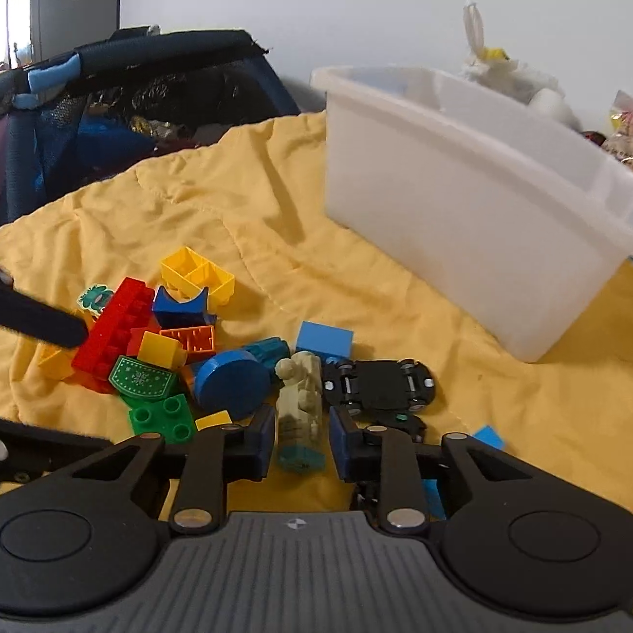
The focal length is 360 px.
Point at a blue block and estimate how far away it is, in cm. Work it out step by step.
Position in the image: (326, 341)
Edge pixels: (298, 337), (350, 348)
Apparent size = √((350 - 298)² + (348 - 337)²) = 53 px
Real size ≈ 2.9 cm
Depth = focal length · real size / apparent size = 360 · 2.9 / 53 = 19.7 cm
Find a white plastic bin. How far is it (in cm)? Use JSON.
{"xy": [515, 216], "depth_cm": 17.5}
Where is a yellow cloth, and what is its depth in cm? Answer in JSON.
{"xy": [597, 414], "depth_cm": 19.3}
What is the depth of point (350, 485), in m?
0.160
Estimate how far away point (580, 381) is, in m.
0.214
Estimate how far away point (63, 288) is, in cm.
21.5
